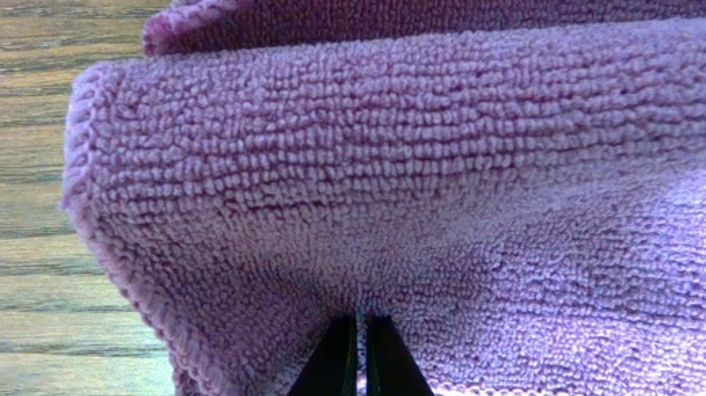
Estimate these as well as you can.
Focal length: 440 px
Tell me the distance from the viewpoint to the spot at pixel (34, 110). 8.6 centimetres.
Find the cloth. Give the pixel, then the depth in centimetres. (465, 183), 5.7 centimetres
